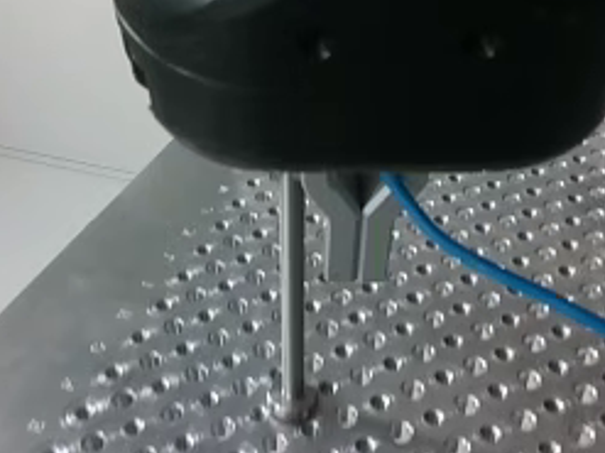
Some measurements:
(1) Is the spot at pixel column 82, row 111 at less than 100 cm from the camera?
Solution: no
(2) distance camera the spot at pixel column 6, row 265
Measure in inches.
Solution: The depth is 56.0 in.
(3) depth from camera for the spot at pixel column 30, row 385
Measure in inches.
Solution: Looks like 11.1 in.
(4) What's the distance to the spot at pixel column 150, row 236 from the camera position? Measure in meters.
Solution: About 0.357 m from the camera.
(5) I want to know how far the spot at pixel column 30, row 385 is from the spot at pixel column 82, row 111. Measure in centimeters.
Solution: It's about 140.7 cm.
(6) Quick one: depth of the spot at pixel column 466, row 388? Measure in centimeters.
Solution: Somewhere near 28.2 cm.
